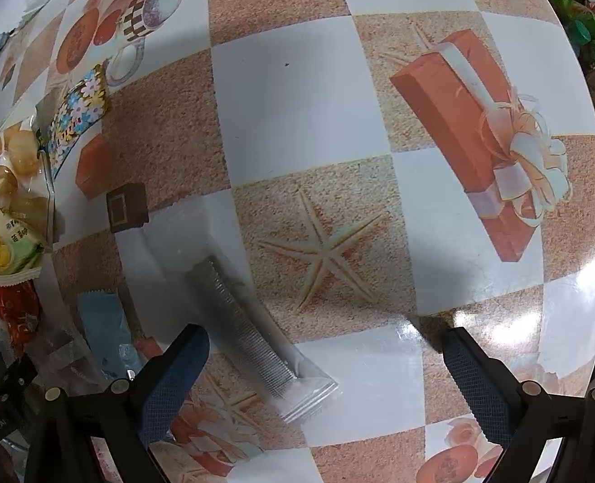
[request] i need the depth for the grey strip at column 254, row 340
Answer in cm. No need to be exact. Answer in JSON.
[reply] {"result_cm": 10}
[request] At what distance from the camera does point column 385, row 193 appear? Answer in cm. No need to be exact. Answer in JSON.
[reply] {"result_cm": 9}
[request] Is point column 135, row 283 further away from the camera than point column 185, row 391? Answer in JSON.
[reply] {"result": true}
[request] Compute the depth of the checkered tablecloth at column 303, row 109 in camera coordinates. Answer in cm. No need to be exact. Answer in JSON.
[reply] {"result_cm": 9}
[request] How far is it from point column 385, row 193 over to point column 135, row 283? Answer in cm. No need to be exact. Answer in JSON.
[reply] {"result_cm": 11}
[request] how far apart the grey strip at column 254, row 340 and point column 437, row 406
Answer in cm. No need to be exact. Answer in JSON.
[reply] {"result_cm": 9}
